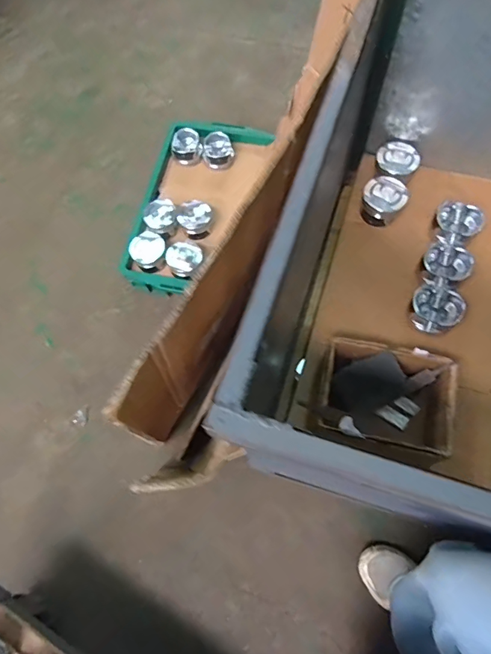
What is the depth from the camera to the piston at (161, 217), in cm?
110.3
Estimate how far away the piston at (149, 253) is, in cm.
106.3
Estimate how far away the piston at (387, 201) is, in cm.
86.1
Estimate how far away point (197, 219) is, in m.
1.060
